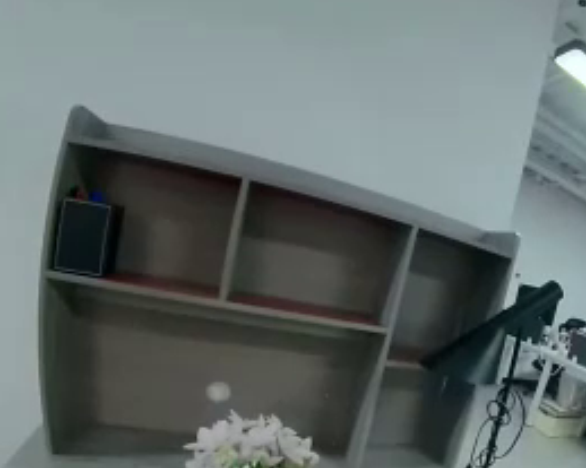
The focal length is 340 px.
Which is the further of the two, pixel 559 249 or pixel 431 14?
pixel 559 249

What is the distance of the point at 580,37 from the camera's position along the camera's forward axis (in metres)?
1.597

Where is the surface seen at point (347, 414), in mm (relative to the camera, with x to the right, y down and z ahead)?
(107, 422, 730)

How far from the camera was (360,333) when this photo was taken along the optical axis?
0.728 m

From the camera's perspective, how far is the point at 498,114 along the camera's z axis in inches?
31.13

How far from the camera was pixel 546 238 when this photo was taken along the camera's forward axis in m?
3.132

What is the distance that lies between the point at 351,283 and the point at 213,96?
486 mm

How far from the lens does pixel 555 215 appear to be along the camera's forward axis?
315.0cm

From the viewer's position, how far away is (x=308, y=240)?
2.429ft

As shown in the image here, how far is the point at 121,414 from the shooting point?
2.314 feet

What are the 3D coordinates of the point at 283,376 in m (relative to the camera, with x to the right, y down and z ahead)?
(-0.033, 0.311, 0.737)

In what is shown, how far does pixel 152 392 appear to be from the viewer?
0.713 m

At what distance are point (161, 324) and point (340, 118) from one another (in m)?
0.564

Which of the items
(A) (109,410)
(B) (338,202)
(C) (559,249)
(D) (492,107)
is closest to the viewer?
(B) (338,202)

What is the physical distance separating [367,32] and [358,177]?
1.134ft

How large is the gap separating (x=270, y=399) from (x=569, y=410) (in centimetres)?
311.4

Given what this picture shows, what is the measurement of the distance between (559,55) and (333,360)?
1849mm

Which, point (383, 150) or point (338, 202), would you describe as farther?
point (383, 150)

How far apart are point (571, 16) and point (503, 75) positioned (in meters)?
1.549

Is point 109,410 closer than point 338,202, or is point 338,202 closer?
point 338,202

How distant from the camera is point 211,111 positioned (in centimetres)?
73.2

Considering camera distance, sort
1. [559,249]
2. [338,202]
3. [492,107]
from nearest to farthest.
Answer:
[338,202] → [492,107] → [559,249]

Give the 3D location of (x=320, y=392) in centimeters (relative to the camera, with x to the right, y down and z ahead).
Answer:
(4.6, 36.1, 74.2)
